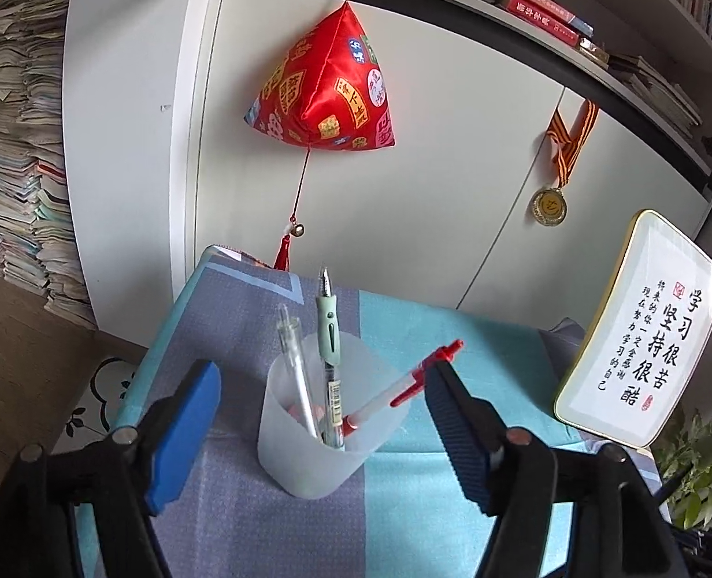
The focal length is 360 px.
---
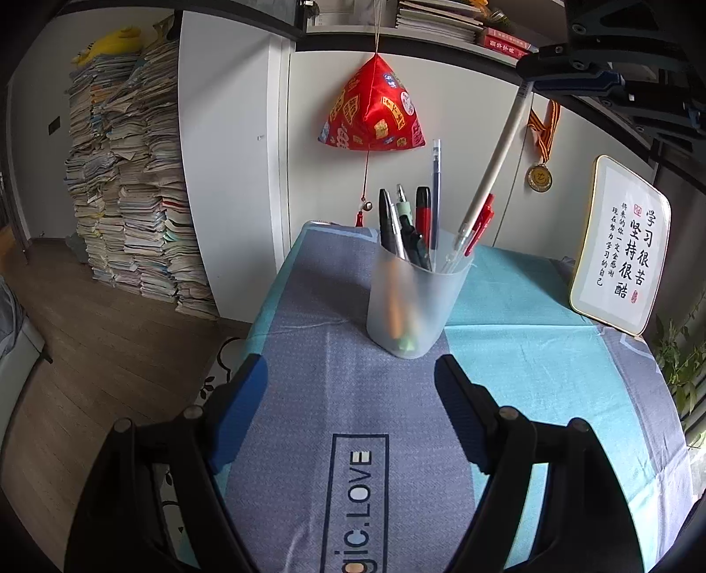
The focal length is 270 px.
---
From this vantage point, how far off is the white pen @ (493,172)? About 15.1 cm.
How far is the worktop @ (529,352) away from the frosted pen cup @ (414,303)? About 16.1 cm.
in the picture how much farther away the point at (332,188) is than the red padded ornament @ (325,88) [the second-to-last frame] About 22.8 cm.
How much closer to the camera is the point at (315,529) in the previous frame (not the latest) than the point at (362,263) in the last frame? 14.1 cm.
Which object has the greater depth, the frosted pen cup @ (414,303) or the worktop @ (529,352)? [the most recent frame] The worktop.
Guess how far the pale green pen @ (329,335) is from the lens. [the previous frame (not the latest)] About 19.0 cm.
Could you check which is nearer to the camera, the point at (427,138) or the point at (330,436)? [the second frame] The point at (330,436).
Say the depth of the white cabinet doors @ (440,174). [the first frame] About 52.0 cm.
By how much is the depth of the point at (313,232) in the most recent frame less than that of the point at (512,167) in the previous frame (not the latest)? 12.0 cm.
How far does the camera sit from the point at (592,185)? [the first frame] About 51.1 cm.
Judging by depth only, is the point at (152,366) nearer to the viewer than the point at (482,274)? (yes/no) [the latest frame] No.
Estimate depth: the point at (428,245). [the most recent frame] About 21.6 cm.
